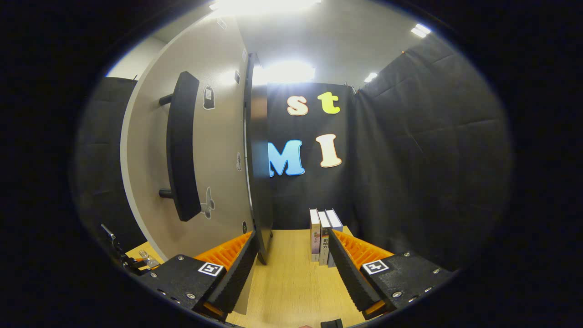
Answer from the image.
Under 2 meters from the camera, the spot at (351, 125)? Yes or no?
yes

Quick one: depth of the spot at (389, 145)?
About 0.768 meters from the camera.

How far is the spot at (248, 120) from where the picture was taken?
Estimated at 0.392 meters.

Could you estimate how far the spot at (259, 125) is from the camera?
Roughly 0.510 meters.

